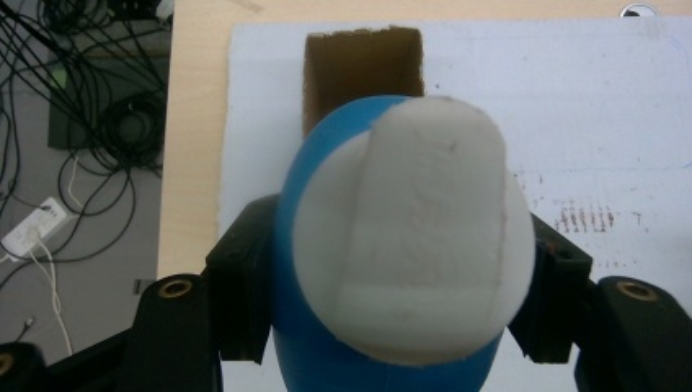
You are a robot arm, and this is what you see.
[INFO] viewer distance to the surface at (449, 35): 468 millimetres.
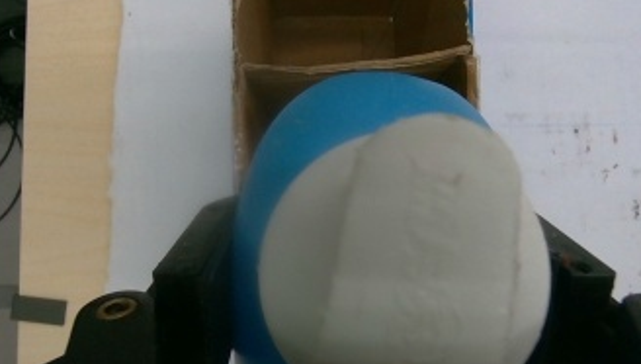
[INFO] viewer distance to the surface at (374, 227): 59 millimetres.
